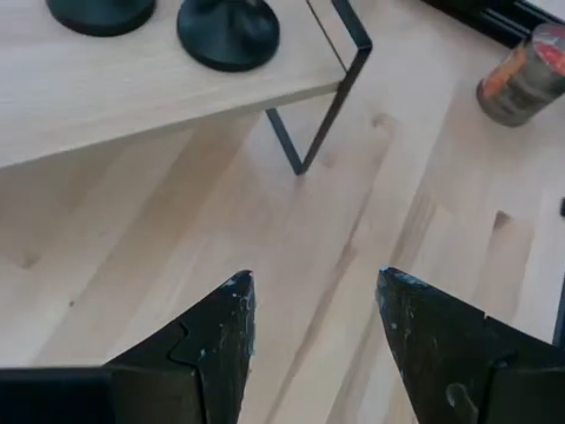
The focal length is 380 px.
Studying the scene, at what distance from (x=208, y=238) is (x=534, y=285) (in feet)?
1.136

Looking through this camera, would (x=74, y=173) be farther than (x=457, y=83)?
No

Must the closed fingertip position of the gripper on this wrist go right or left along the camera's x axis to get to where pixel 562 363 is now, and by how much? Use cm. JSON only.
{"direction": "right", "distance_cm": 3.3}

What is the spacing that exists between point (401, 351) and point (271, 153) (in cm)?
32.8

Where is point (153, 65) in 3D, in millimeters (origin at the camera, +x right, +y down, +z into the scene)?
(-82, -93, 242)

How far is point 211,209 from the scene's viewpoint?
0.368 metres

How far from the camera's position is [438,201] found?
16.53 inches

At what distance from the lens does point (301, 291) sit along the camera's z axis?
1.169ft

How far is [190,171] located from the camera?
0.378m

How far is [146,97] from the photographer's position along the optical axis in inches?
9.16

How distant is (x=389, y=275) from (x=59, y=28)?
9.99 inches

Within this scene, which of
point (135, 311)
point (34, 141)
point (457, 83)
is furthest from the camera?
point (457, 83)

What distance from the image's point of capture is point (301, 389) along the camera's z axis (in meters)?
0.326

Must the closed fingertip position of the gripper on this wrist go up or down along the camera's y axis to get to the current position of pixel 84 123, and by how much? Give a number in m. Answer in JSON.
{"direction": "up", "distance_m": 0.072}

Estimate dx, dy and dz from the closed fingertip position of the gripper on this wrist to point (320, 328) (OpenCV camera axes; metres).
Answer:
(0.026, 0.086, 0.238)

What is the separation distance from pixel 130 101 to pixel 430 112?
36.3 centimetres

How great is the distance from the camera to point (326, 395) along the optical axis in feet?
1.075

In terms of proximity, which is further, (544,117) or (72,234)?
(544,117)

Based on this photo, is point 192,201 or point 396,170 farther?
point 396,170

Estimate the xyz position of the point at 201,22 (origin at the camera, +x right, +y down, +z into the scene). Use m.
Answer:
(-0.052, -0.122, 0.245)

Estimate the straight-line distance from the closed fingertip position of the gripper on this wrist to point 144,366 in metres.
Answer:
0.060

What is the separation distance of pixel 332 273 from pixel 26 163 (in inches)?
10.37

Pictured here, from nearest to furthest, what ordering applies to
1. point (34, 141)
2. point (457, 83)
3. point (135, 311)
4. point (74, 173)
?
point (34, 141) < point (135, 311) < point (74, 173) < point (457, 83)

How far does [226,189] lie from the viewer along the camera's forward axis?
37.9cm

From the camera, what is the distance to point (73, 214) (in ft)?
1.121

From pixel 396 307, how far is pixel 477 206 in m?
0.386

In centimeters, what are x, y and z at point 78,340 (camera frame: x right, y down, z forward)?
(-16.7, 10.6, 30.7)
